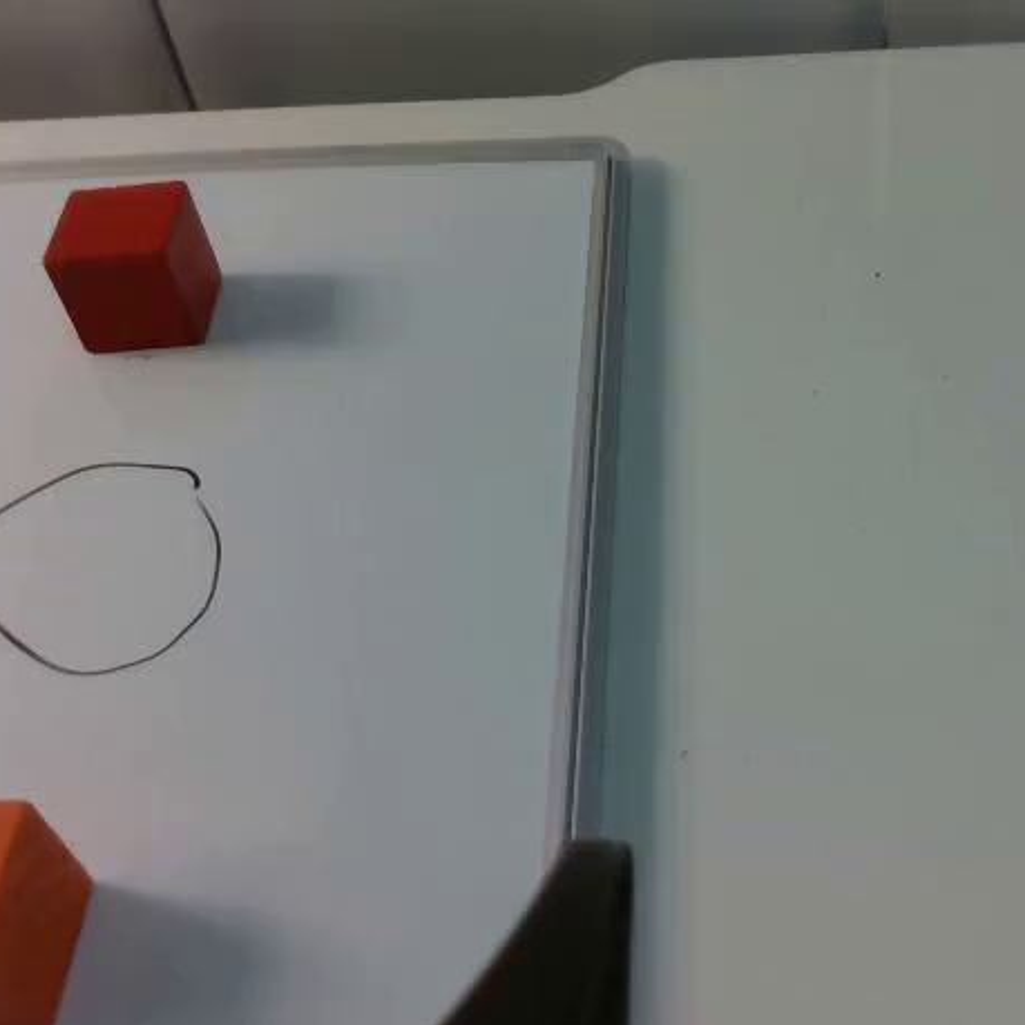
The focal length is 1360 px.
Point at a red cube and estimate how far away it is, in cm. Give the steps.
Position in the image: (130, 257)
Endpoints: (50, 275), (215, 260)
Span in the image = sqrt((215 - 50)**2 + (275 - 260)**2) = 166 px
Actual span ~ 6.7 cm
Distance = focal length * actual span / span in the image = 1360 * 6.7 / 166 = 54.9 cm
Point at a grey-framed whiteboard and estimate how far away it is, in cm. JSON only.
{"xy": [318, 805], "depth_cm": 43.4}
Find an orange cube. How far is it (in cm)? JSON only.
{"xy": [30, 883], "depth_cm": 37.9}
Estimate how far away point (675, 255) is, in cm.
61.5
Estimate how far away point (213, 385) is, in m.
0.57
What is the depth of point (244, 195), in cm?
65.6
